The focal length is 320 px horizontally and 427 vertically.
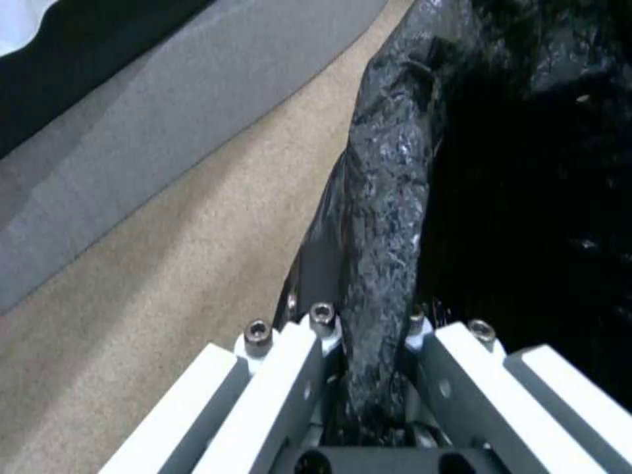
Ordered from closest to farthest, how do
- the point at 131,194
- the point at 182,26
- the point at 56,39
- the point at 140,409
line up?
the point at 56,39 < the point at 140,409 < the point at 182,26 < the point at 131,194

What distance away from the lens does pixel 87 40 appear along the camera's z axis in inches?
12.52

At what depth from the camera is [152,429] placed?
66 mm

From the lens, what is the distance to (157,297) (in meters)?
0.445

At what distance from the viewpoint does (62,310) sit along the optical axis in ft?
1.403

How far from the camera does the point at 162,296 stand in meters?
0.446

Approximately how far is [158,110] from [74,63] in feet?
0.446

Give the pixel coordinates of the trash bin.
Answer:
[388, 197]

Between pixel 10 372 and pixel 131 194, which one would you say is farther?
pixel 131 194

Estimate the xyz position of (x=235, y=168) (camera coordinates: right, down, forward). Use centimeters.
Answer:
(-14.2, -9.0, 56.2)

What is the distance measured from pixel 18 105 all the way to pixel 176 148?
0.223 metres

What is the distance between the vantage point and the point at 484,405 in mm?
70

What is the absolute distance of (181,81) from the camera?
0.458 meters

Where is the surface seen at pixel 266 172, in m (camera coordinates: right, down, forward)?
(-0.086, -0.083, 0.561)

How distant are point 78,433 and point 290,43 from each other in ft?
1.780

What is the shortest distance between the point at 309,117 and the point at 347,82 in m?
0.123

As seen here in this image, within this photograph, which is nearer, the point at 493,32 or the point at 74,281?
the point at 493,32

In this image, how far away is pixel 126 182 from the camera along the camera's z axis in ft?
1.527
